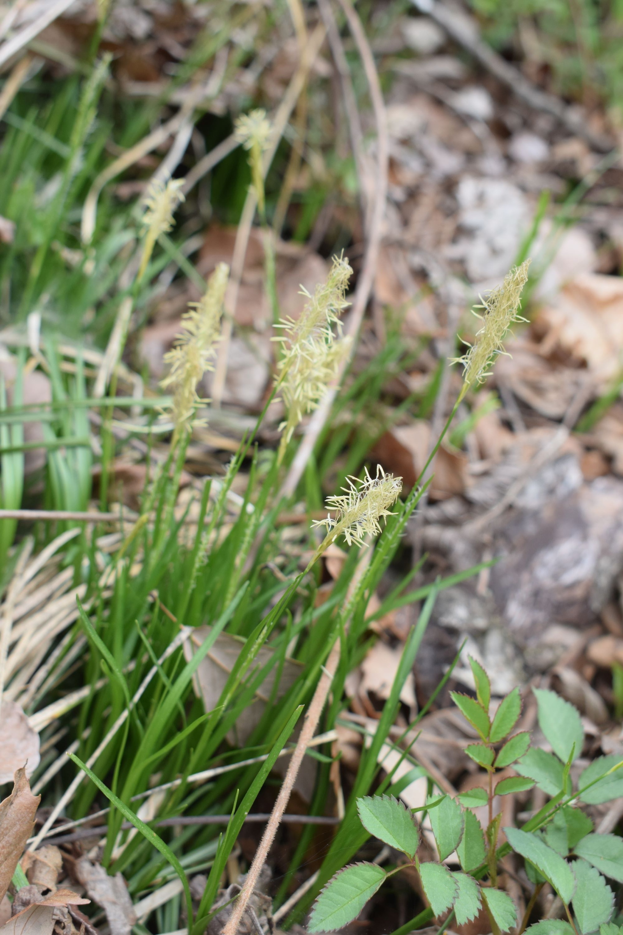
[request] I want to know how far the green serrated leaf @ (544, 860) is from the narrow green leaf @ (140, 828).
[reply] The narrow green leaf @ (140, 828) lies at a distance from the green serrated leaf @ (544, 860) of about 6.6 centimetres.
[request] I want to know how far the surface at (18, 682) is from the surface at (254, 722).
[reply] The surface at (254, 722) lies at a distance from the surface at (18, 682) of about 5.0 centimetres.
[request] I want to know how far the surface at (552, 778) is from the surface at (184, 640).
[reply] The surface at (184, 640) lies at a distance from the surface at (552, 778) of about 7.2 centimetres.
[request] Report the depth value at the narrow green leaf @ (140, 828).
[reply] The distance from the camera to the narrow green leaf @ (140, 828) is 14.3 centimetres.
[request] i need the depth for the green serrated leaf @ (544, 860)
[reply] The green serrated leaf @ (544, 860) lies at roughly 14.8 centimetres from the camera.
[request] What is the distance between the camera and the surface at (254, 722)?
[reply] Relative to the camera, the surface at (254, 722) sits at a depth of 18.8 centimetres.
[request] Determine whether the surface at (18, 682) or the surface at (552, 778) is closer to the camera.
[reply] Looking at the surface at (18, 682) and the surface at (552, 778), what sits nearer the lens is the surface at (552, 778).
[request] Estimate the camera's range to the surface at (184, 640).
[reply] The surface at (184, 640) has a depth from the camera of 17.3 centimetres.
